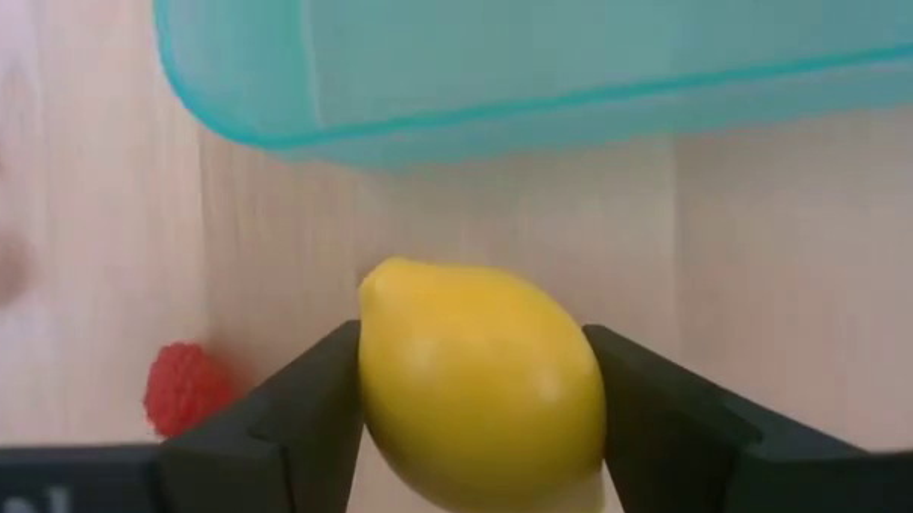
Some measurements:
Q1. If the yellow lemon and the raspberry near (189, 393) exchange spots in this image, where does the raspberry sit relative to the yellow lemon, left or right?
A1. Right.

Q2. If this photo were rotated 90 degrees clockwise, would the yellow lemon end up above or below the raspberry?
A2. Below.

